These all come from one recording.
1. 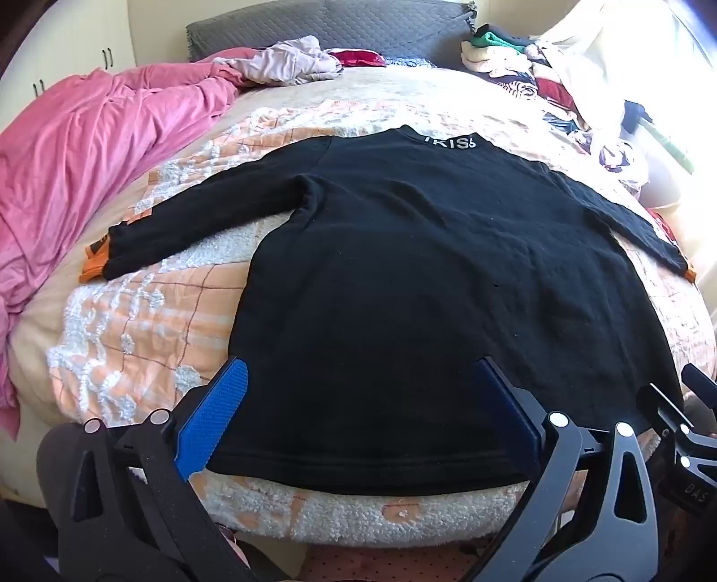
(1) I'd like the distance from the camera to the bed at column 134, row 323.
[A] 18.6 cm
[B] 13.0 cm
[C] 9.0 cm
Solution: [A]
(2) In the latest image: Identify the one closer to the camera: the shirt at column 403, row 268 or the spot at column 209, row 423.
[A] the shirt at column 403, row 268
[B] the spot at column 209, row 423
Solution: [B]
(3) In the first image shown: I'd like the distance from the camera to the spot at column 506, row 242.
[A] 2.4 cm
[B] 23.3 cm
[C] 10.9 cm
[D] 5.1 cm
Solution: [B]
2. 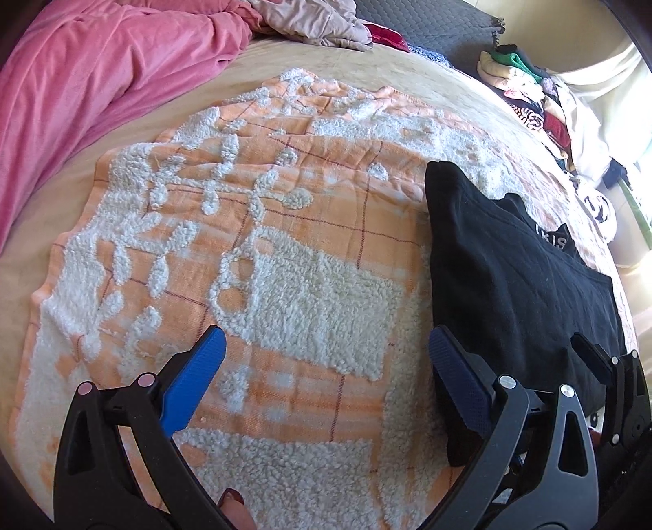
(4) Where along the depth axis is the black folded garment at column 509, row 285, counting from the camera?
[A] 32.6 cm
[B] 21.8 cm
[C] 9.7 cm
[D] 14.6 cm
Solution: [D]
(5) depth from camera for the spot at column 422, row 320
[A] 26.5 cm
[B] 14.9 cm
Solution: [B]
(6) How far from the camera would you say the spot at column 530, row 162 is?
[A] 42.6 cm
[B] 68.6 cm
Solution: [A]
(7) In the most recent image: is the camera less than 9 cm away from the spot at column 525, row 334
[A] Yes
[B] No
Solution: [B]
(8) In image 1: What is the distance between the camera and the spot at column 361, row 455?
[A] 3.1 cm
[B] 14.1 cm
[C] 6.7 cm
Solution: [B]
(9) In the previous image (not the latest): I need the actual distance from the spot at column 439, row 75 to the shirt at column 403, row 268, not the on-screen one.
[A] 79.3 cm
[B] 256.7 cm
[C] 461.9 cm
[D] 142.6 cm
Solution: [D]
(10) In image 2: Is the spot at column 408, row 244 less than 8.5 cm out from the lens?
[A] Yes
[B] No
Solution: [B]
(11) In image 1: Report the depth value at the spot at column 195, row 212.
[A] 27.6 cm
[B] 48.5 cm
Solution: [A]
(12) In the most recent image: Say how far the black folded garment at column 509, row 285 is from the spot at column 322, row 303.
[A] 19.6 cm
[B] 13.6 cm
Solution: [B]
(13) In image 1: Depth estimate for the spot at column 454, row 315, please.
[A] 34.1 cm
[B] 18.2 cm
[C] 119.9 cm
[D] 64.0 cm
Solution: [B]
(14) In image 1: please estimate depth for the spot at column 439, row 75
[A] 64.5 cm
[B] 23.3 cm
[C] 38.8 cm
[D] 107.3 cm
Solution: [D]
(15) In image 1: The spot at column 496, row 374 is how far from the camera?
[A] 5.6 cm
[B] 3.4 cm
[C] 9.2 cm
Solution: [C]
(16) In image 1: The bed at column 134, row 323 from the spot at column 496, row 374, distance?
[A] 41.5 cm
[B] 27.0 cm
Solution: [B]
